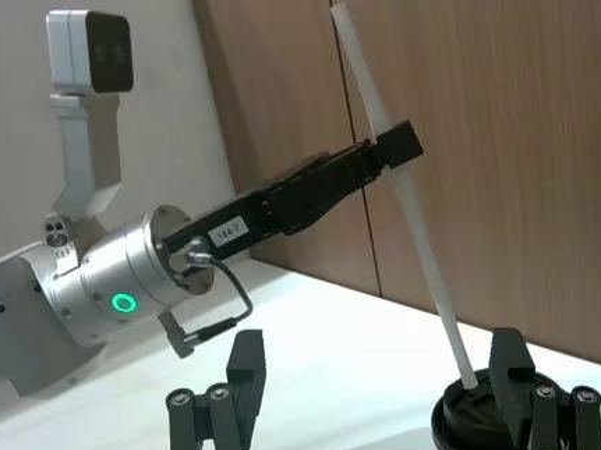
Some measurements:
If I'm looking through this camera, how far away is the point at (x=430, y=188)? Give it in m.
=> roughly 0.62 m
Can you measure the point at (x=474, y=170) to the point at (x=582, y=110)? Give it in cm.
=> roughly 14 cm
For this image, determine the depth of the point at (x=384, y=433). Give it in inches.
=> roughly 19 in
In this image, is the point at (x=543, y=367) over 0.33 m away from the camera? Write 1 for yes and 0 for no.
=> 1
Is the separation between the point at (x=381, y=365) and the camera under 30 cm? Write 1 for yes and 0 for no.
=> 0
